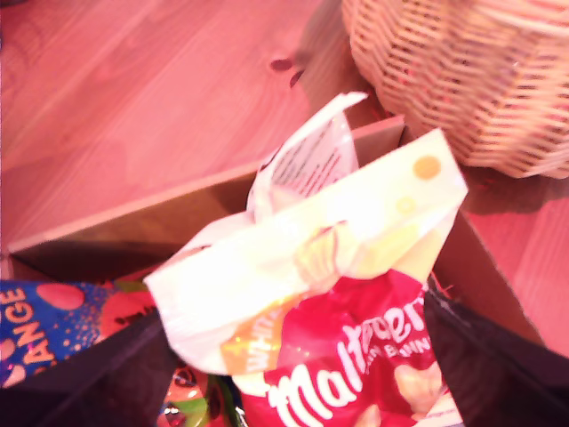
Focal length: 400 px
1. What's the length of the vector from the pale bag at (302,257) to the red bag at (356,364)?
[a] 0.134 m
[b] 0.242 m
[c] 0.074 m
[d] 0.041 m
[d]
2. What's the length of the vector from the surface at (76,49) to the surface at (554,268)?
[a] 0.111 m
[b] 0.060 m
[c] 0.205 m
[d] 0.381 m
[d]
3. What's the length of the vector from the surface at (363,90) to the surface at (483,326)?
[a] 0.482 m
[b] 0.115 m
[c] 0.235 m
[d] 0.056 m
[c]
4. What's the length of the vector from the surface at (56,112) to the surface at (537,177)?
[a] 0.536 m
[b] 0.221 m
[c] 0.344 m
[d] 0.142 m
[c]
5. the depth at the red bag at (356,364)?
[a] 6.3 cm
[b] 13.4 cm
[b]
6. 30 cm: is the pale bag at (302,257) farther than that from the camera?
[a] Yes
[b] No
[b]
